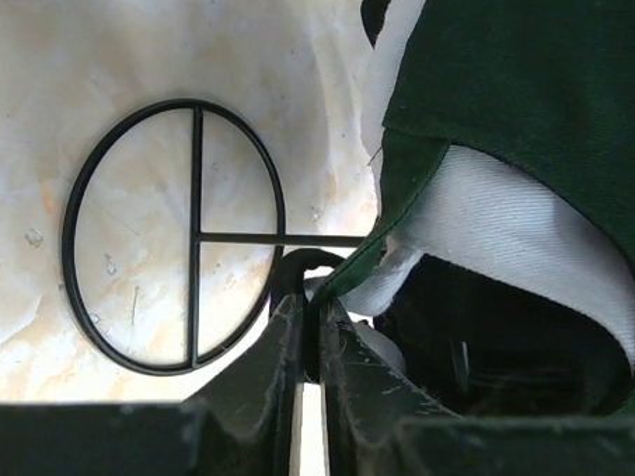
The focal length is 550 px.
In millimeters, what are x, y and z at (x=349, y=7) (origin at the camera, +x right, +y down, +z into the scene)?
(22, -157, 373)

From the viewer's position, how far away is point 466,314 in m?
0.159

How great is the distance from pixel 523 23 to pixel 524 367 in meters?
0.092

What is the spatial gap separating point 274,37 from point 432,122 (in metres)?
0.214

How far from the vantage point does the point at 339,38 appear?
369 mm

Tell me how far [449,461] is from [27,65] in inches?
9.10

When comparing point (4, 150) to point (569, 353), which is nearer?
point (569, 353)

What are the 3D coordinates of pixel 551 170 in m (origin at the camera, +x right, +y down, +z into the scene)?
(0.053, -0.016, 0.126)

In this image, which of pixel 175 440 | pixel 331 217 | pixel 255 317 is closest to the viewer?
pixel 175 440

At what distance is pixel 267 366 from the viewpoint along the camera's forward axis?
0.096 metres

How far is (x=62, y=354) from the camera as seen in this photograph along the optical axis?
0.237 metres

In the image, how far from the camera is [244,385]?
87 millimetres

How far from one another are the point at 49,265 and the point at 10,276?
0.054 ft

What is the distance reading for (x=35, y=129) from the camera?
0.713 feet

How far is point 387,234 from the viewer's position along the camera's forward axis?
136 millimetres

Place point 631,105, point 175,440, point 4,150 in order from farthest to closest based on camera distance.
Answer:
point 4,150
point 631,105
point 175,440

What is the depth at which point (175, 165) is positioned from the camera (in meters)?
0.274

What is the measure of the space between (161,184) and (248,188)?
2.37 inches

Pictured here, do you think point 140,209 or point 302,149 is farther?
point 302,149

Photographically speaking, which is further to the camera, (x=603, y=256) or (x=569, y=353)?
(x=569, y=353)

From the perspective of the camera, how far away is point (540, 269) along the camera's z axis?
12.8 cm

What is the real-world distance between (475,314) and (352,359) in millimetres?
70

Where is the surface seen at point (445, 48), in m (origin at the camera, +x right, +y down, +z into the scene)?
(0.031, -0.047, 0.135)
